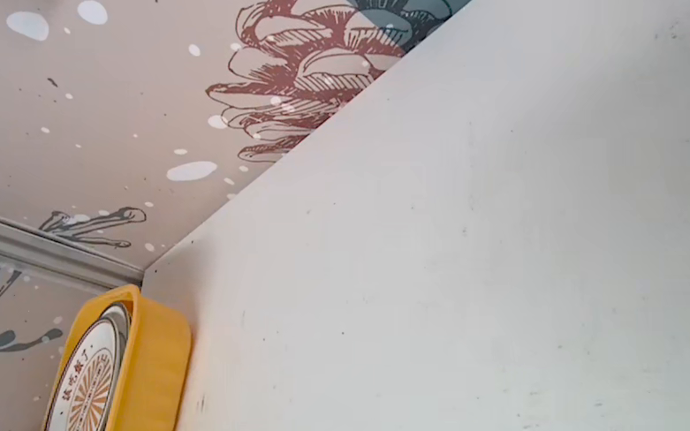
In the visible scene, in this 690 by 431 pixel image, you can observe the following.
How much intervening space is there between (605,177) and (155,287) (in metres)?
0.61

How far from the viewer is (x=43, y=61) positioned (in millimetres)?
546

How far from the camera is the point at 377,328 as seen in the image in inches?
15.50

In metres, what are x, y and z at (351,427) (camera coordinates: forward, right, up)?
(0.380, 0.004, -0.130)

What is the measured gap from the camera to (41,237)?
78.8 cm

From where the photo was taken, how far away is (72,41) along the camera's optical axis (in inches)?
20.63

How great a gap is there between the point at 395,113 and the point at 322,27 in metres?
0.09

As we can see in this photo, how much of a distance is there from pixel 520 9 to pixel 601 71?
8.8cm

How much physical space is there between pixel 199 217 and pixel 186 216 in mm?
15

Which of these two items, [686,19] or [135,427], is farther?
[135,427]

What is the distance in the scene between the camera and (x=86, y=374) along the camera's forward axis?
2.234 ft

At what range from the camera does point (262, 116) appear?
58.0cm

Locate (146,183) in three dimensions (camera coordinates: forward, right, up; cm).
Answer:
(68.3, -22.5, 3.2)

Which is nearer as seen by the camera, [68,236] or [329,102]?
[329,102]

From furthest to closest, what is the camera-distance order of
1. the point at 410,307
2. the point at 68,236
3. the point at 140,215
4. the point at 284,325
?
1. the point at 68,236
2. the point at 140,215
3. the point at 284,325
4. the point at 410,307

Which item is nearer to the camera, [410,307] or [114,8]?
[410,307]

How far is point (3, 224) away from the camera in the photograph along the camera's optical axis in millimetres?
766

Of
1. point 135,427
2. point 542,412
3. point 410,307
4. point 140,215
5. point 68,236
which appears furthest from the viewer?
point 68,236

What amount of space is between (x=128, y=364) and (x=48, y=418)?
236 millimetres

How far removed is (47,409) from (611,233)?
677mm

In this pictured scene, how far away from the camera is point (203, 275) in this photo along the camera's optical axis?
65.6 cm

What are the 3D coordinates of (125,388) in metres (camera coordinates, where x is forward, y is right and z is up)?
(0.542, -0.203, -0.151)

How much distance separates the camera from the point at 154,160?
64.6 cm
